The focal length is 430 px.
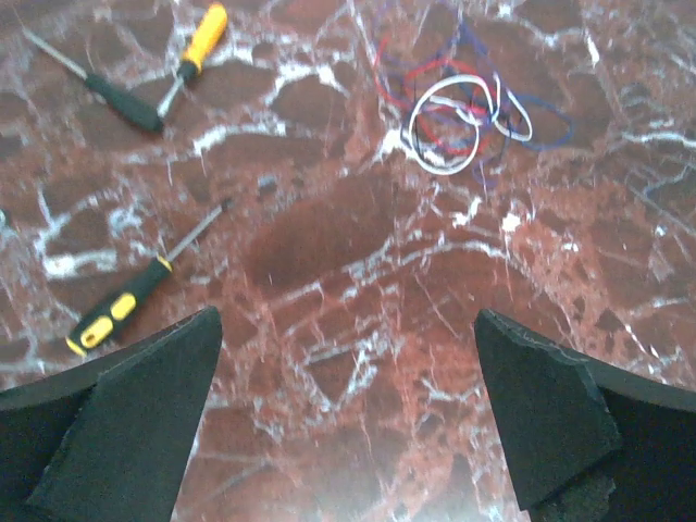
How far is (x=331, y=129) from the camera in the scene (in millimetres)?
399

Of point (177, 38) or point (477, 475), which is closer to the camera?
point (477, 475)

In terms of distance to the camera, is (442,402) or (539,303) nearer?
(442,402)

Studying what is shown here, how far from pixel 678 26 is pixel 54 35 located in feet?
2.324

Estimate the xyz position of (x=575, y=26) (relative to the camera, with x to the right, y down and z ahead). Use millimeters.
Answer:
(272, -283, 506)

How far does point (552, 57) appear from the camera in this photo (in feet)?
1.586

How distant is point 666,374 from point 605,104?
0.295 metres

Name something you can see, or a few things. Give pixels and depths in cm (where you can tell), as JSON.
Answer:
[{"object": "orange-handled screwdriver", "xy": [201, 37], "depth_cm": 38.5}, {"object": "wires", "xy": [457, 121]}, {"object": "black-and-yellow screwdriver", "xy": [121, 310], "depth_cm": 29.8}]

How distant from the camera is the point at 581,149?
1.478 ft

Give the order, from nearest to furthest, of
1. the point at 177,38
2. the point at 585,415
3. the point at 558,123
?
the point at 585,415 → the point at 177,38 → the point at 558,123

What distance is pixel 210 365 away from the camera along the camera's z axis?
13.9 centimetres

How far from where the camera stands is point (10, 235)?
1.047 feet

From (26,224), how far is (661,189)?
60.2 cm

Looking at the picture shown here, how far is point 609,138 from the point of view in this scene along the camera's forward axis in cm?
46.3

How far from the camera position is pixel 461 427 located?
340 millimetres

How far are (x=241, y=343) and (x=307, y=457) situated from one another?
0.321 feet

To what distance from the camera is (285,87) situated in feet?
1.322

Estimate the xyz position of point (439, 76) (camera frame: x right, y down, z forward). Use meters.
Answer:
(0.095, -0.194, 0.443)
